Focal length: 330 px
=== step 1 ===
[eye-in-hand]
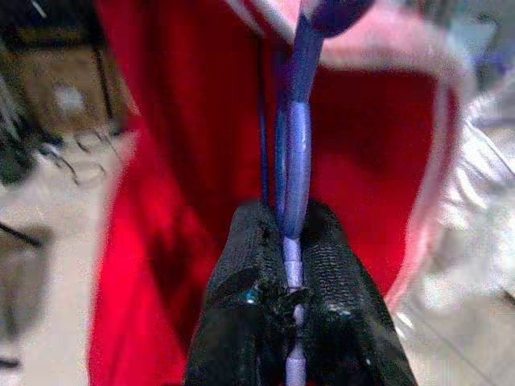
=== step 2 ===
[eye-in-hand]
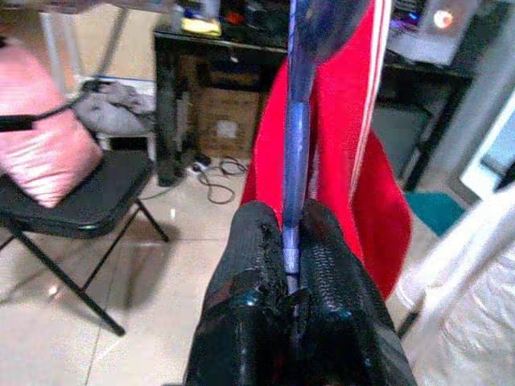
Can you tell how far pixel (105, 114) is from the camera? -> 48.9 inches
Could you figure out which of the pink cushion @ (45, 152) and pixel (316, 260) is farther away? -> the pink cushion @ (45, 152)
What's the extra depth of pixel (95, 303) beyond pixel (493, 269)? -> 17.9 inches
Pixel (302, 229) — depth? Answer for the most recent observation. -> 3.2 inches
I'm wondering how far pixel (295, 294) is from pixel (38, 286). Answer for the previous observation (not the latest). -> 43.1 inches
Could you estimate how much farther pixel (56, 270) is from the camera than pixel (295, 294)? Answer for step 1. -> 35.2 inches
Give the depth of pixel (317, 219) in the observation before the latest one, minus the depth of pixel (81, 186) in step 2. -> -31.4 inches
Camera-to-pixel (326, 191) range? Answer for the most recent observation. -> 4.5 inches
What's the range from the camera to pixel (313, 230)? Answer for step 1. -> 2.9 inches
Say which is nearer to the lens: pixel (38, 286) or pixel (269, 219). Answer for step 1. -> pixel (269, 219)
